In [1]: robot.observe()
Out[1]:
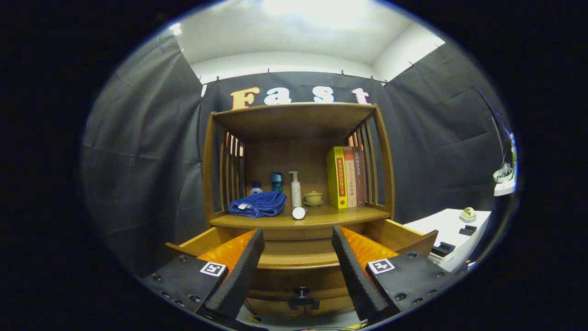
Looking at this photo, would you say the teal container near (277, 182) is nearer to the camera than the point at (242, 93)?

yes

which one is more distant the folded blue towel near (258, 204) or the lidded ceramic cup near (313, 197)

the lidded ceramic cup

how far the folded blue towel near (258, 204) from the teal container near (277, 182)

about 22.4 centimeters

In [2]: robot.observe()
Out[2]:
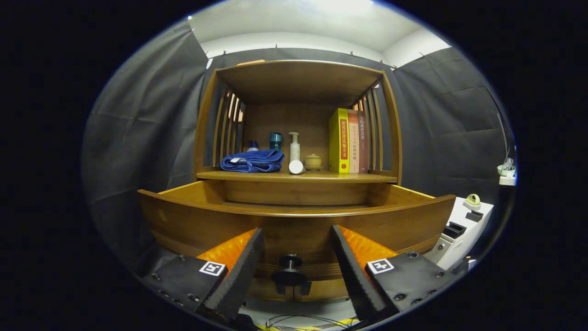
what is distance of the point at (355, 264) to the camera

about 7.7 centimeters

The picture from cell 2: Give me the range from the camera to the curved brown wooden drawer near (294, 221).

about 15.0 centimeters

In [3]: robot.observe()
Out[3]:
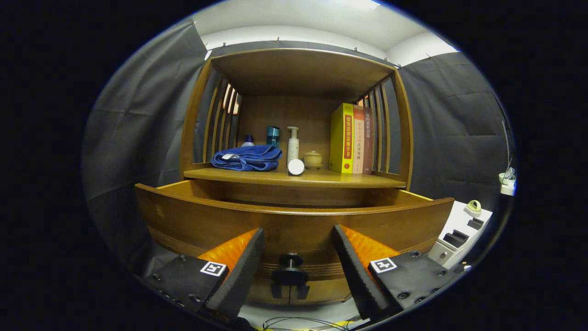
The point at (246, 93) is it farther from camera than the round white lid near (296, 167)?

yes

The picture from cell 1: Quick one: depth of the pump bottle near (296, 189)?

about 69.5 centimeters

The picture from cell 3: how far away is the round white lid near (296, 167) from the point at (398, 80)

about 41.4 centimeters

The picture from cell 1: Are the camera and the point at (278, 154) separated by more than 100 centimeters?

no

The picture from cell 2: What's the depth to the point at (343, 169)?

about 54.1 centimeters

